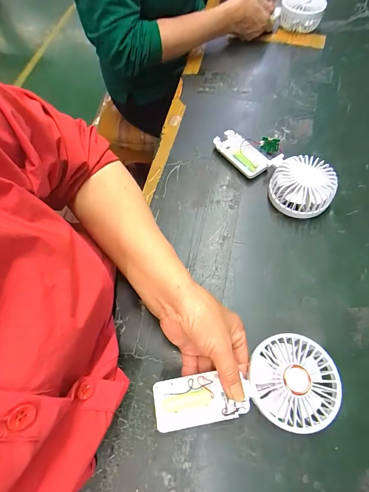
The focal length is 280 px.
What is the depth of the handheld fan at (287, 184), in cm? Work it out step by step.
Opposite edges: (213, 143), (338, 184)
Physical span ≈ 19.5 cm
Apparent span = √((338 − 213)² + (184 − 143)²) = 132 px
Distance = focal length × physical span / apparent span = 280 × 19.5 / 132 = 41.4 cm
